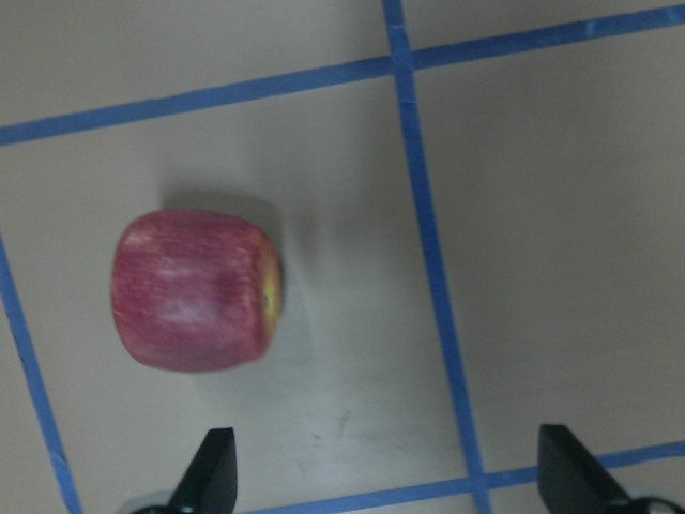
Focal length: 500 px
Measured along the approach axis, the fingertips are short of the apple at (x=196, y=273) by 7 cm.
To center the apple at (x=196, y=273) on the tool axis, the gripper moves 8 cm to the left and 4 cm up.
